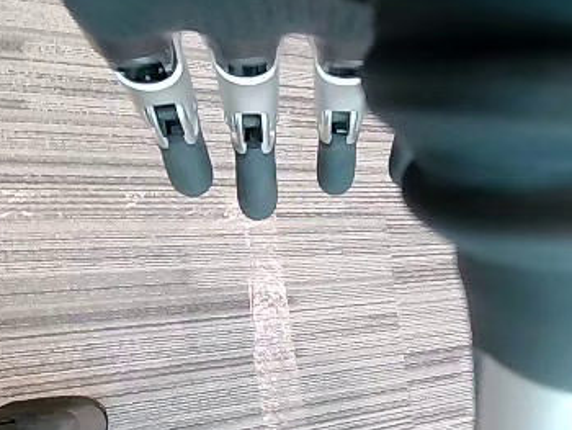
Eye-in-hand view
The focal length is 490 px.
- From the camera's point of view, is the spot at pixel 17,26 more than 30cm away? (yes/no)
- Yes.
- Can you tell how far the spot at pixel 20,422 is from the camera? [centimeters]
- 43.5cm.
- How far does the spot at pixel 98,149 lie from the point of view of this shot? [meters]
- 0.544m.
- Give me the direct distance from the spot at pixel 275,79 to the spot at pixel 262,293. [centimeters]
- 45.3cm.
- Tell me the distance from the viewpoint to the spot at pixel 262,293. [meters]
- 0.567m.
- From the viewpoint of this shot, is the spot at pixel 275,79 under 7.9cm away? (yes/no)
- No.
